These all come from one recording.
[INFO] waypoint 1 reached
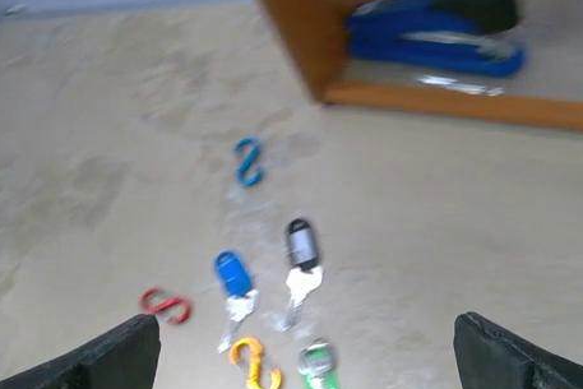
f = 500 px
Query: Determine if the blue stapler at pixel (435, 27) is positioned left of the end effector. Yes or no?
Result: no
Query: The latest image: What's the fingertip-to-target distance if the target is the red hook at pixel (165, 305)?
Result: roughly 309 mm
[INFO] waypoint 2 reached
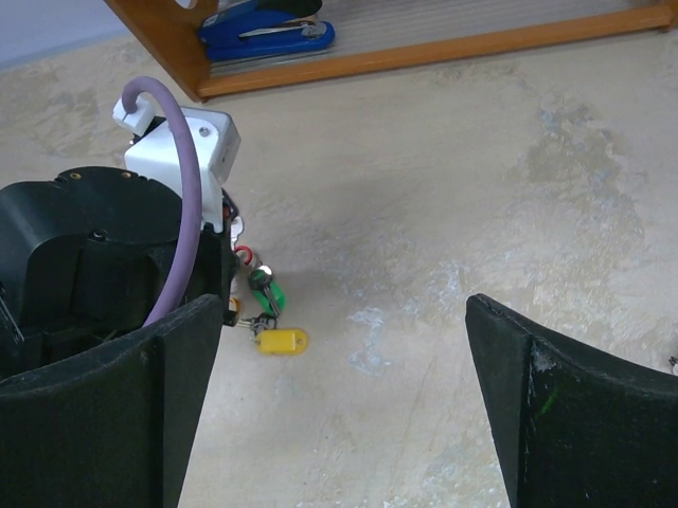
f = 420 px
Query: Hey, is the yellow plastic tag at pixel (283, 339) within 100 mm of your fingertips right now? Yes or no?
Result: no
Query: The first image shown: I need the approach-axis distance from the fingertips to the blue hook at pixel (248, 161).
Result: roughly 284 mm
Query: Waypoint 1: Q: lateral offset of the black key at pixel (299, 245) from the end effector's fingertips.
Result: left by 7 mm
